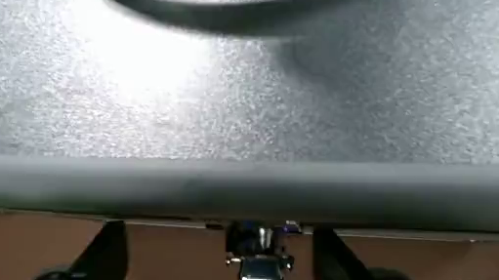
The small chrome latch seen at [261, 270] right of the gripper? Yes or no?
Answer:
yes
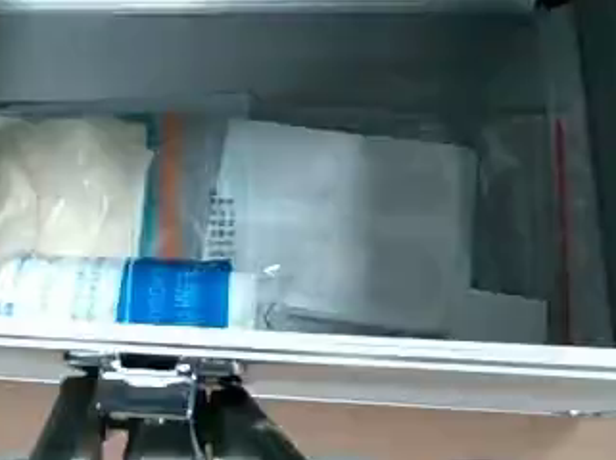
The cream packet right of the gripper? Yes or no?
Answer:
no
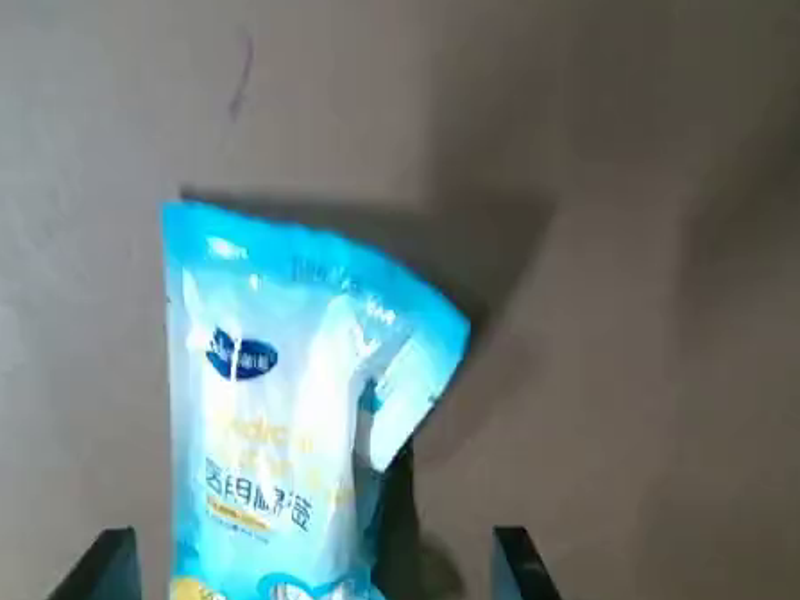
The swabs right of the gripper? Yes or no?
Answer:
no
